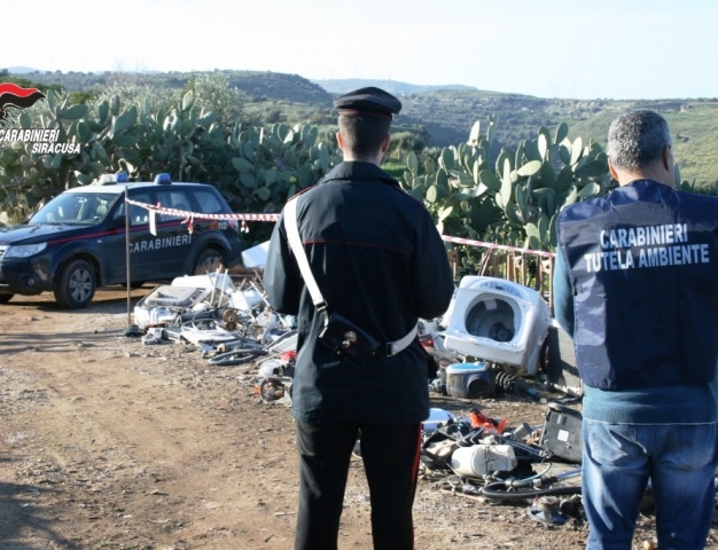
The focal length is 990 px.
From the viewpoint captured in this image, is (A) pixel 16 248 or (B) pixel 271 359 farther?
(A) pixel 16 248

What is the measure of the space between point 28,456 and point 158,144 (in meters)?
13.9

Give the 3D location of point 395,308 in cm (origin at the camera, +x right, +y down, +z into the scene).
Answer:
(13, 12, 360)

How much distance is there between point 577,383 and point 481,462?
2.96 metres

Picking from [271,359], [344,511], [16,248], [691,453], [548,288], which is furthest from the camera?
[16,248]

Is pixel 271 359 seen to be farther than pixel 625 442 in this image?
Yes

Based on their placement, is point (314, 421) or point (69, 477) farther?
point (69, 477)

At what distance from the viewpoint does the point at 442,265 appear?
3.66m

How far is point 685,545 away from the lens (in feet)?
10.7

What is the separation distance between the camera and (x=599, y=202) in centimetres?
334

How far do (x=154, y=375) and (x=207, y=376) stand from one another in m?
0.53

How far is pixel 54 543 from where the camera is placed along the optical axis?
5406mm

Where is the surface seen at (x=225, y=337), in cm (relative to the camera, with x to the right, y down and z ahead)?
(-147, 69, 1092)

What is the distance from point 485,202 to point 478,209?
0.15 metres

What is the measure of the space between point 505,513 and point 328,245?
2.88 m

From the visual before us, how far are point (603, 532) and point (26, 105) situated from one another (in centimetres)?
2463

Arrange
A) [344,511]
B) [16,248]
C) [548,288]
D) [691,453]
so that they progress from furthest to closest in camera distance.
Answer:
[16,248] > [548,288] > [344,511] > [691,453]

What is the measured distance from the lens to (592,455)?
336 centimetres

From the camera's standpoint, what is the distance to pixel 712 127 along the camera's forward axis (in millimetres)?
47469

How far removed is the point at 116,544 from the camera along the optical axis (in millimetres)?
5395

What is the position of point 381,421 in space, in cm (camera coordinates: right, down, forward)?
(8, 52, 355)

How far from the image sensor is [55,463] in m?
6.89

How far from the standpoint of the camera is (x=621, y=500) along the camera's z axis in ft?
10.8
